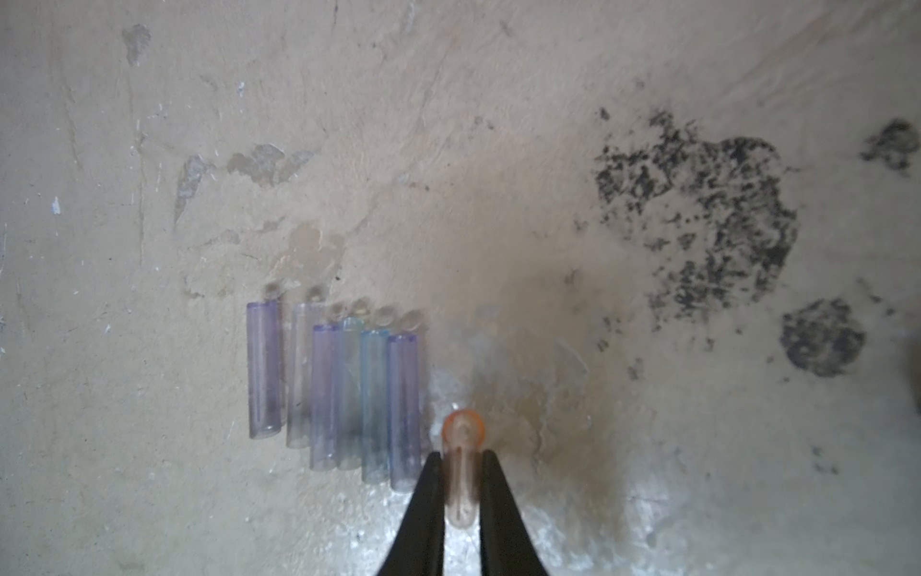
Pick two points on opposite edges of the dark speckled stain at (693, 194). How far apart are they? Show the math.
Physical size ≈ 5.8 cm
Opposite edges: (652, 113), (749, 302)
Apparent size = √((749 - 652)² + (302 - 113)²) = 212 px
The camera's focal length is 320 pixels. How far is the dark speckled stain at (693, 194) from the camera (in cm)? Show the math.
Distance from the camera = focal length × physical size / apparent size = 320 × 5.8 / 212 = 8.8 cm
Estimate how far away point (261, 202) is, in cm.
12.9
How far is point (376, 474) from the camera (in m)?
0.116
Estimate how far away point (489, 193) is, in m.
0.107
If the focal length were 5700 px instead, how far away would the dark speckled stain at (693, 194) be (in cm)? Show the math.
Distance from the camera = focal length × physical size / apparent size = 5700 × 5.8 / 212 = 155.9 cm
